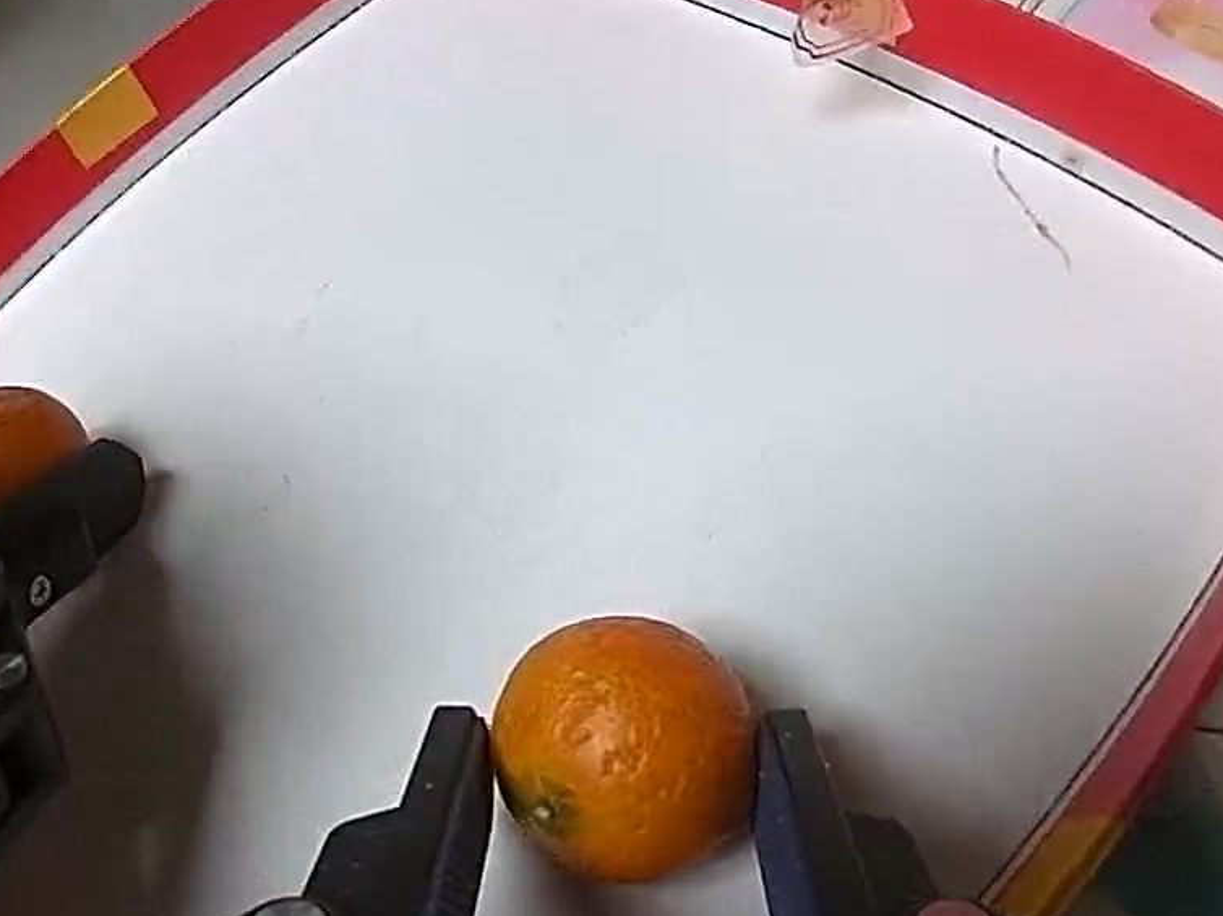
What's the minimum gripper opening that fits around the orange at column 617, row 730? No need to be exact. 3 cm
